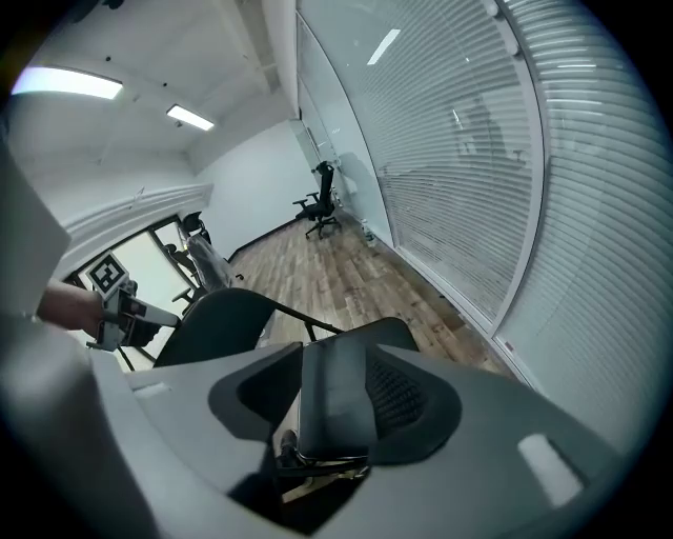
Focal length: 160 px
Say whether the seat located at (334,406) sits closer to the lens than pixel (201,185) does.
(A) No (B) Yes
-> B
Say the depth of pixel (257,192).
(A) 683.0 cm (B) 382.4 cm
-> B
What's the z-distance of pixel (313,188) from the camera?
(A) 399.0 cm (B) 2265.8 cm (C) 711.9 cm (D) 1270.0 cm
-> A
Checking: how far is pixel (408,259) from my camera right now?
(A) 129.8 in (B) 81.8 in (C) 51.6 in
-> C
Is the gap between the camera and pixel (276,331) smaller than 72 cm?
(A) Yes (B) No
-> B
